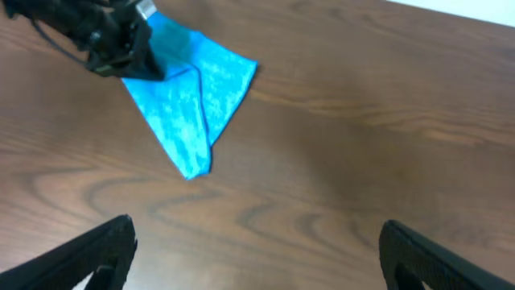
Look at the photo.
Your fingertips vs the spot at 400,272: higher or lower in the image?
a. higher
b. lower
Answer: a
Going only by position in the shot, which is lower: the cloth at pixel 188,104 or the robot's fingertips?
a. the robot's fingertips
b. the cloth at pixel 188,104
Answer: a
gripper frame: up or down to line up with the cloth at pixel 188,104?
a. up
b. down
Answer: b
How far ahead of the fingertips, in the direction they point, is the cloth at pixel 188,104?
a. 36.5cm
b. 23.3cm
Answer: a
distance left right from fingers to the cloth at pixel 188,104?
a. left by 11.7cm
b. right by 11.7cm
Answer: a
